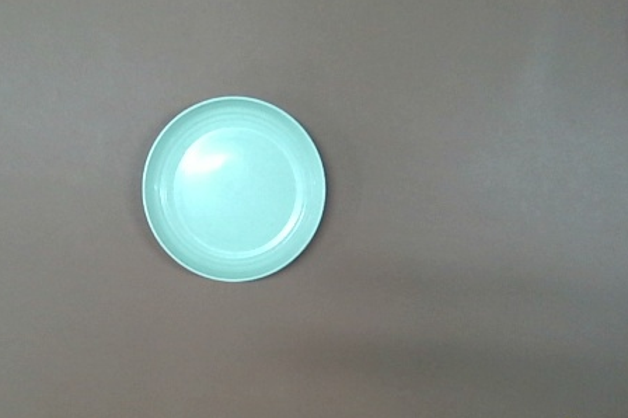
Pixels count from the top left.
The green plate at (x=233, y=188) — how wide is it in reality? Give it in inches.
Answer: Approximately 8 in.
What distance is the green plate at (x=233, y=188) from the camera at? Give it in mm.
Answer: Approximately 609 mm.
